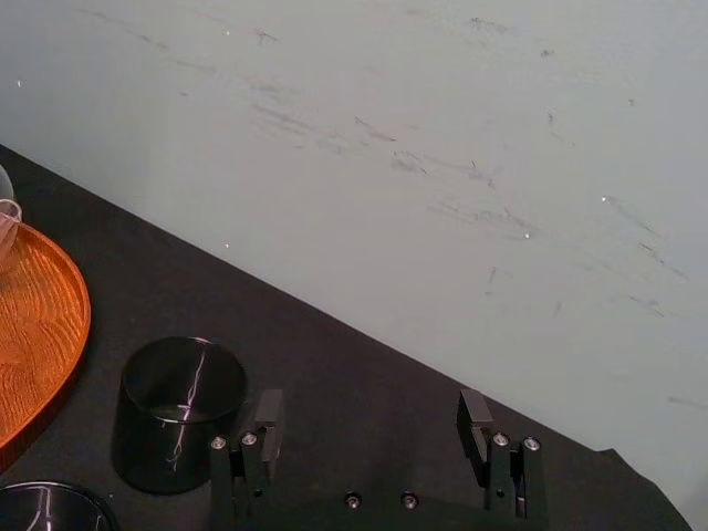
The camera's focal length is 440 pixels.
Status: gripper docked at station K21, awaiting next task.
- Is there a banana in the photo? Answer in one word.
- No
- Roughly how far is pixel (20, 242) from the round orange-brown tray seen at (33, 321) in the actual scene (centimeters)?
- 10.5 centimeters
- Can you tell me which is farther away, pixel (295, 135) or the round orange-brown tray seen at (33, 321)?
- Pixel (295, 135)
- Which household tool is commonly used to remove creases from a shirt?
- An iron
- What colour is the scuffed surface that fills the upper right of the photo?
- Light grey
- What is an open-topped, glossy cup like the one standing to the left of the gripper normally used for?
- It is normally used for holding a drink.
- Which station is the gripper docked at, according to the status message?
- Station K21
